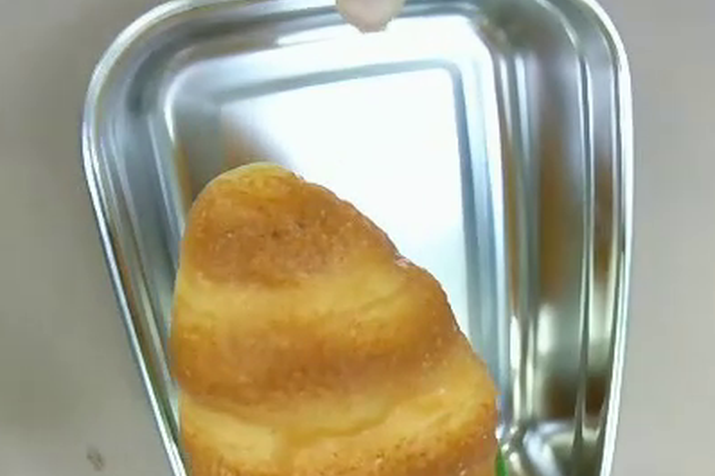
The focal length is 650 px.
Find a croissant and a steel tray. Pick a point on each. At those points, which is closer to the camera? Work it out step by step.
Croissant: at (329, 437), depth ~ 9.8 cm
Steel tray: at (550, 221), depth ~ 18.9 cm
Depths: 9.8 < 18.9
Answer: croissant
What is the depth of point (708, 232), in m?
0.222
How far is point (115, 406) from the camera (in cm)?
21.7
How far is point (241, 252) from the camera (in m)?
0.095
